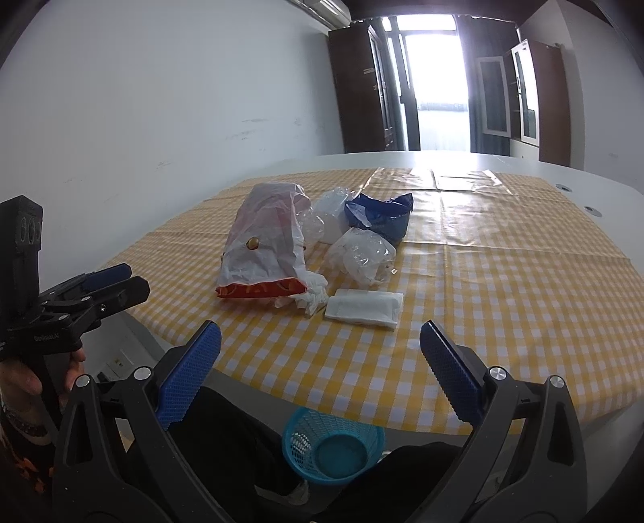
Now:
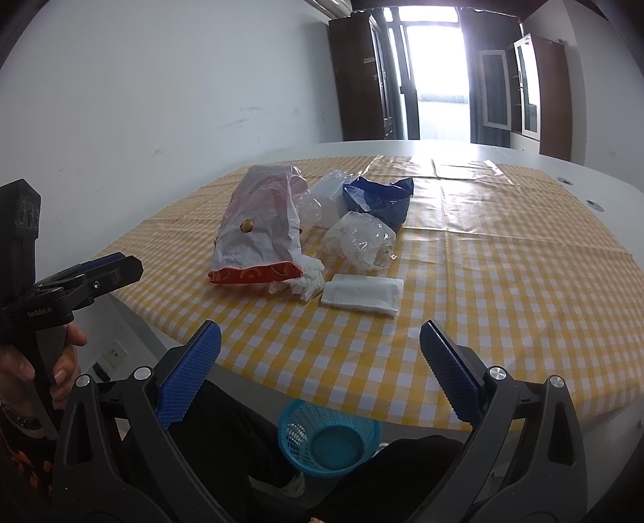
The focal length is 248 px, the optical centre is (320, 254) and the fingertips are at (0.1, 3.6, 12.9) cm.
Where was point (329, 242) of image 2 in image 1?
[332, 259]
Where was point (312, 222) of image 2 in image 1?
[315, 238]
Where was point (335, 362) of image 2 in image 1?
[338, 372]
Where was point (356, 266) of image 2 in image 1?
[358, 281]
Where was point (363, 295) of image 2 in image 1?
[365, 308]
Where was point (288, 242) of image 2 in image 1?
[293, 259]
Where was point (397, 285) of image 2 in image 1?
[397, 298]
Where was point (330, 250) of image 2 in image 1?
[333, 265]
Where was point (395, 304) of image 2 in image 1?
[395, 317]
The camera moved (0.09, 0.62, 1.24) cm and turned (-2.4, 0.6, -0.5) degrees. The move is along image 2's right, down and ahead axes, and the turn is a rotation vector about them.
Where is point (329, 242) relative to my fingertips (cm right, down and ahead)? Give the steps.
In image 1: (332, 259)
Lens distortion: small
Without the rotation = (332, 259) rotated by (2.4, -0.6, 0.5) degrees = (329, 249)
Shift in y = 249 − 242 = 7 px, too small to triangulate
Estimated depth ≈ 27.1 cm
Right of the camera = (x − centre x) × depth / focal length = (329 − 320) × 27.1 / 248 = 1.0 cm
Down from the camera = (y − centre y) × depth / focal length = (242 − 254) × 27.1 / 248 = -1.3 cm
From the fingertips = (right, down, depth) − fingertips = (1.0, -1.3, 27.1) − (0.1, 3.6, 12.9) = (0.9, -4.9, 14.2) cm
Between the fingers? no
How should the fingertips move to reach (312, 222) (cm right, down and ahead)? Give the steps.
In image 1: (315, 238)
Lens distortion: small
Without the rotation = (315, 238) rotated by (2.4, -0.6, 0.5) degrees = (313, 227)
Shift in y = 227 − 222 = 5 px, too small to triangulate
Estimated depth ≈ 32.1 cm
Right of the camera = (x − centre x) × depth / focal length = (312 − 320) × 32.1 / 248 = -1.0 cm
Down from the camera = (y − centre y) × depth / focal length = (222 − 254) × 32.1 / 248 = -4.1 cm
From the fingertips = (right, down, depth) − fingertips = (-1.0, -4.1, 32.1) − (0.1, 3.6, 12.9) = (-1.1, -7.7, 19.2) cm
Between the fingers? no
